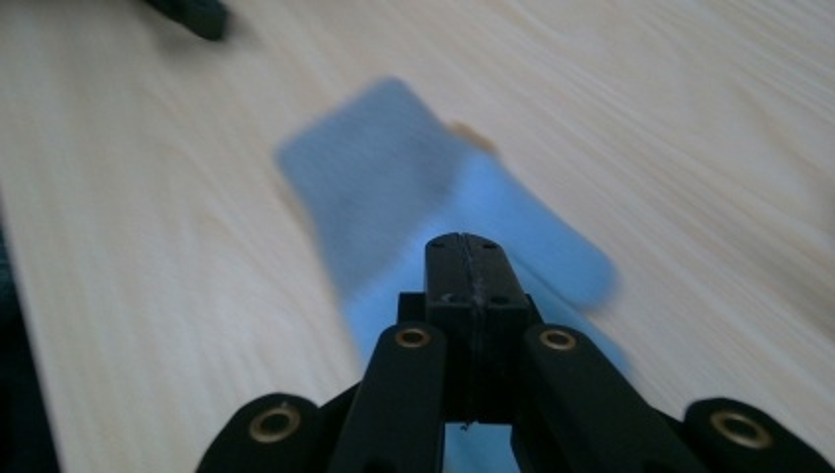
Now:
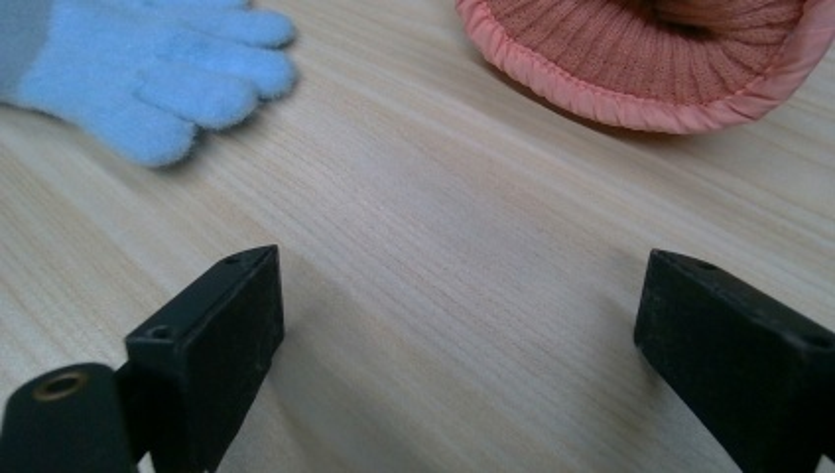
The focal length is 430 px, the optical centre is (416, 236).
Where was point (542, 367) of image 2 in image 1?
out of view
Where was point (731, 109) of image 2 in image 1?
out of view
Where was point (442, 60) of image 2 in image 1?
[830, 291]
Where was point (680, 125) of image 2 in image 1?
out of view
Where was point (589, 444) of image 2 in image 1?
out of view
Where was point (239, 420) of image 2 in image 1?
on the gripper
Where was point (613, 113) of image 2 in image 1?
out of view
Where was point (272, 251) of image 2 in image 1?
on the gripper
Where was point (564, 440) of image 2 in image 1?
out of view
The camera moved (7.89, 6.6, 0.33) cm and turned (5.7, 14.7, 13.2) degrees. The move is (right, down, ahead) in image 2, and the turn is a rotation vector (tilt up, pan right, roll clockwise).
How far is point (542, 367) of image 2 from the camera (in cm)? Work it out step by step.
In image 1: out of view, so can't triangulate
Estimated depth ≈ 9.8 cm
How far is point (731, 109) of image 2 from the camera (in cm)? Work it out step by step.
In image 1: out of view, so can't triangulate
Estimated depth ≈ 10.9 cm
